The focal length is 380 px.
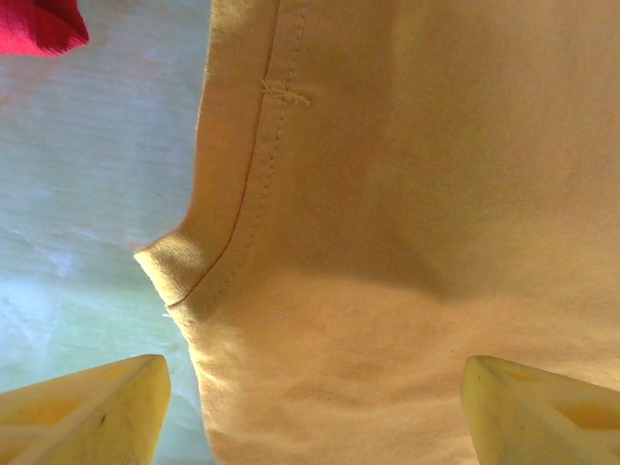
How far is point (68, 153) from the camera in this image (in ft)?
0.338

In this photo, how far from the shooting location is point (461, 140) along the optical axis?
10.5 cm

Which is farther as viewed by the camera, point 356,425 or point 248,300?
point 356,425

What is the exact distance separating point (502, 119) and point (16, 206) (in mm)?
138

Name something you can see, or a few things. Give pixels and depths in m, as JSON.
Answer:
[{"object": "yellow cloth", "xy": [407, 242], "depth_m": 0.114}]

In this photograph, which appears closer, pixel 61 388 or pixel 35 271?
pixel 61 388

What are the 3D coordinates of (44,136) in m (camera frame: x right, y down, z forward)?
(-0.072, -0.026, 0.101)

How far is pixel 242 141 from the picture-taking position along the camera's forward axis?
0.341ft

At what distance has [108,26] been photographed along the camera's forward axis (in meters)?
0.094

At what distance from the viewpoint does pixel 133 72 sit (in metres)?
0.097

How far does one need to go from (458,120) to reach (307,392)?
9.8 cm

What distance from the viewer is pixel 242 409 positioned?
5.14 inches

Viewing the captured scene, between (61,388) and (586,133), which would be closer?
(61,388)

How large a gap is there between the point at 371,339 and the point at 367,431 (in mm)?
38

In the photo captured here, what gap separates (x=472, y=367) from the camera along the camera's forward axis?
0.089m

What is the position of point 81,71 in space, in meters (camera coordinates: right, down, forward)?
(-0.059, -0.041, 0.097)

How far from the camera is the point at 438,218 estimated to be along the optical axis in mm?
112

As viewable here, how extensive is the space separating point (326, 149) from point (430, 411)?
9.8cm
